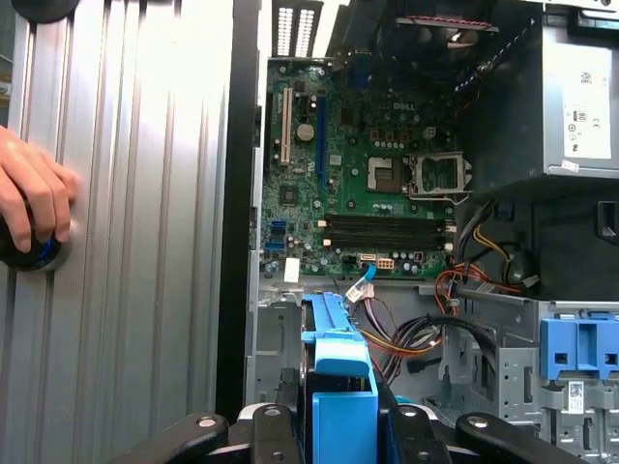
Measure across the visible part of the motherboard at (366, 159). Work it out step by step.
Actual span ≈ 21.6 cm
Opposite edges: (362, 268), (369, 85)
Span in pixels = √((369 - 362)² + (268 - 85)²) = 183 px
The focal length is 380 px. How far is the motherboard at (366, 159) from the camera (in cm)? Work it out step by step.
Distance = focal length · actual span / span in pixels = 380 · 21.6 / 183 = 44.9 cm
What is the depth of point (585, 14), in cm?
31.5
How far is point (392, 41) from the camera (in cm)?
34.3
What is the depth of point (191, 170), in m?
0.445
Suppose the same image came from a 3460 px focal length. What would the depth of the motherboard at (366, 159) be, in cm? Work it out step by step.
Distance = focal length · actual span / span in pixels = 3460 · 21.6 / 183 = 408.4 cm
